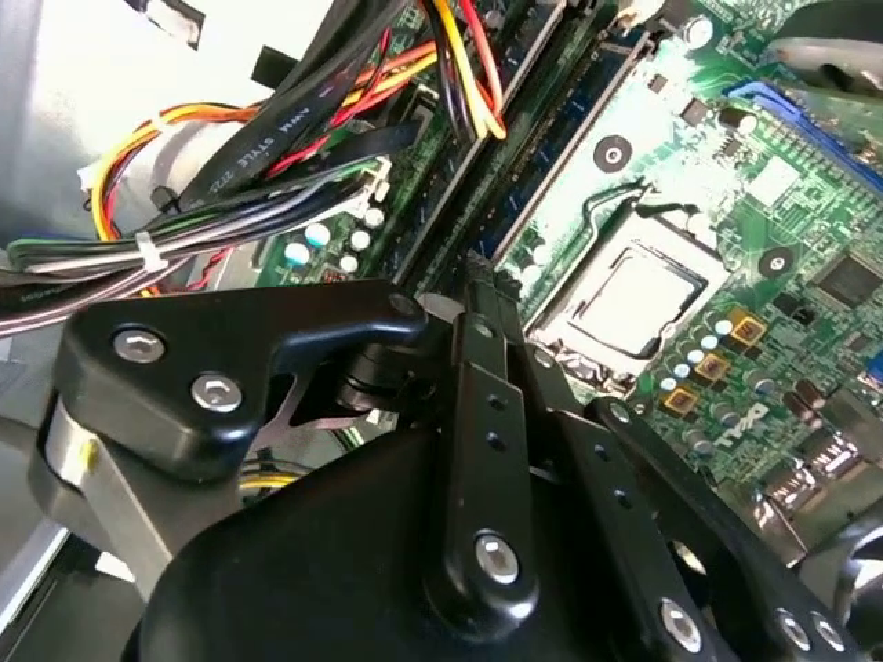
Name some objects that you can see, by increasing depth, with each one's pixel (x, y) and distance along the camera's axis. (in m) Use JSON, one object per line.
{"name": "bundled cable", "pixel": [291, 166], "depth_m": 0.116}
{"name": "blue cable", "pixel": [762, 94], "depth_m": 0.147}
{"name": "green motherboard", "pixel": [792, 330], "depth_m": 0.206}

